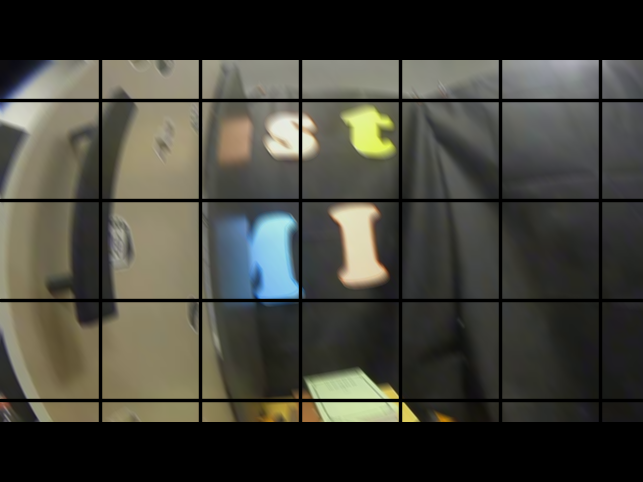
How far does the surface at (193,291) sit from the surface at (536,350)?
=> 31.3 inches
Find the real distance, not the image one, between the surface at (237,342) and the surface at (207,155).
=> 13.6 inches
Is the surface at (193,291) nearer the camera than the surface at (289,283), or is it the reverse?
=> The surface at (193,291)
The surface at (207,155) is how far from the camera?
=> 15.7 inches
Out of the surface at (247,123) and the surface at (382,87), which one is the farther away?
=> The surface at (382,87)
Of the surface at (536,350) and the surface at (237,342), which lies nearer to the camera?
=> The surface at (237,342)
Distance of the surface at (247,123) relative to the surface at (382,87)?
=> 27.4 inches
